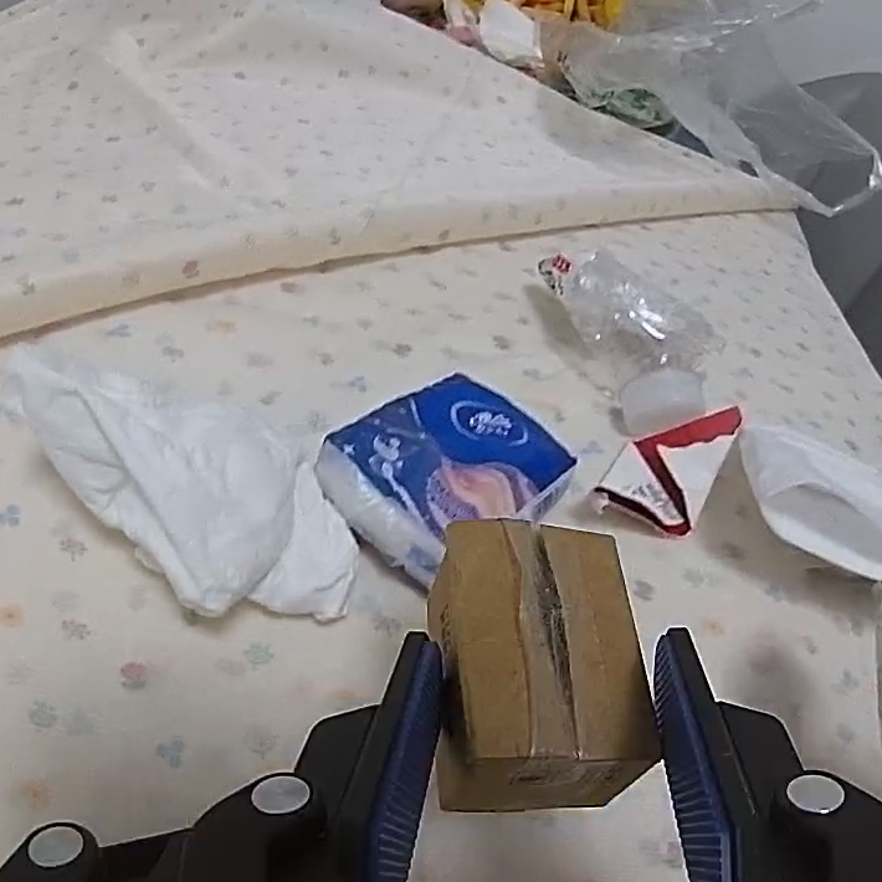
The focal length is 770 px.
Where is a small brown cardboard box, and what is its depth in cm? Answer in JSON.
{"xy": [537, 659], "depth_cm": 11.7}
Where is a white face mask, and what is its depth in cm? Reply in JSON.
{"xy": [854, 509], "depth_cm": 23.7}
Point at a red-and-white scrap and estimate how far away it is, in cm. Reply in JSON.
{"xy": [667, 478], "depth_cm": 27.5}
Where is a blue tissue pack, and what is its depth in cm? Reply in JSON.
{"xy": [444, 460], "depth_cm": 21.8}
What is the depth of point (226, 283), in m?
0.275
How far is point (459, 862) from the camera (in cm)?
15.8
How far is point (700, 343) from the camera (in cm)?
30.6
